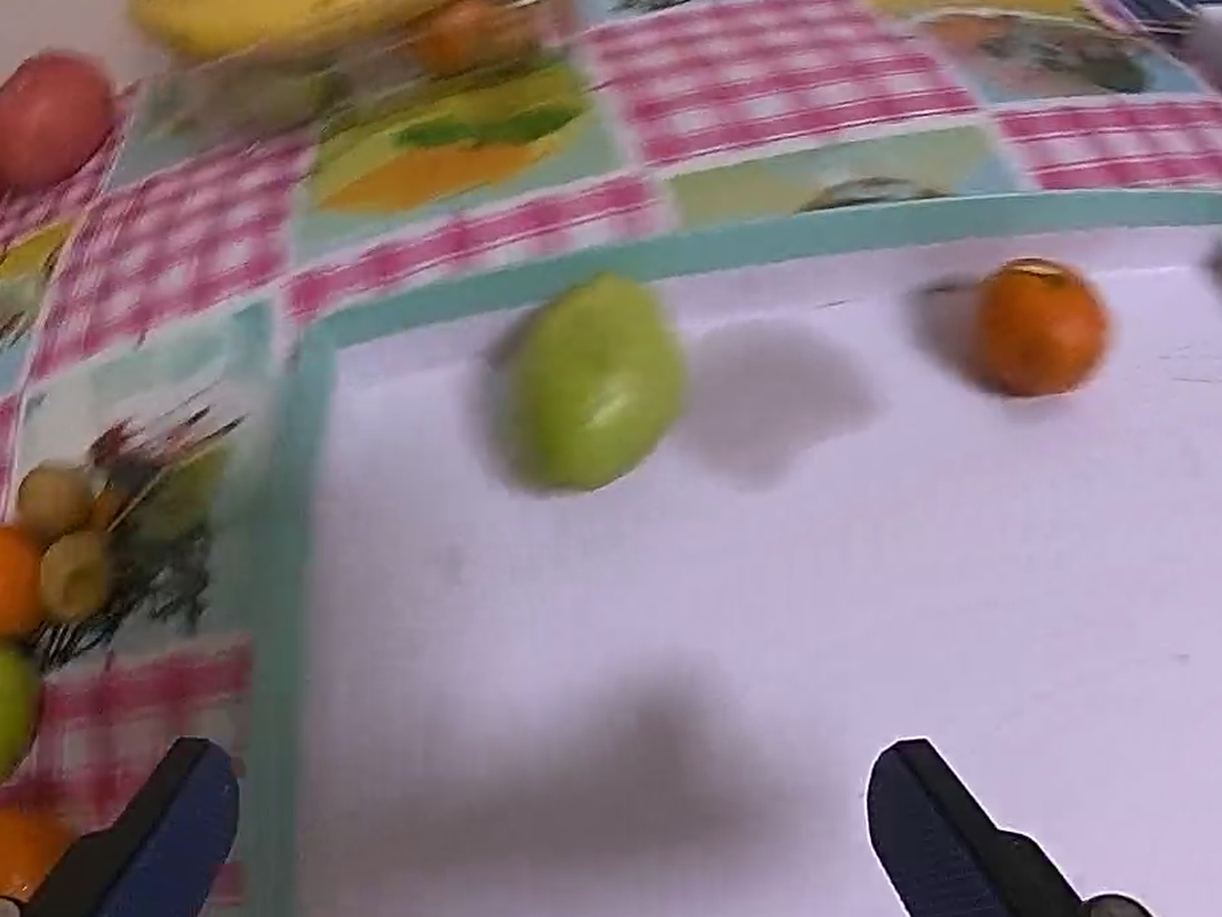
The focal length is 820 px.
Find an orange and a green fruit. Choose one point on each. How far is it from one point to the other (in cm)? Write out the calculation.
Orange: pixel (1039, 329), depth ≈ 16.4 cm
Green fruit: pixel (595, 402), depth ≈ 18.1 cm
Offset in the image plane ≈ 10.7 cm
Depth offset = 18.1 − 16.4 = 1.7 cm
Total distance = √(offset in the image plane² + depth offset²) = √(10.7² + 1.7²) = 10.8 cm
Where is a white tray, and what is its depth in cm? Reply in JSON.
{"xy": [819, 673], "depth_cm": 16.6}
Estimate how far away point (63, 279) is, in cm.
30.3
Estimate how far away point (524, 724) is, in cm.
17.6
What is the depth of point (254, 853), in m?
0.153
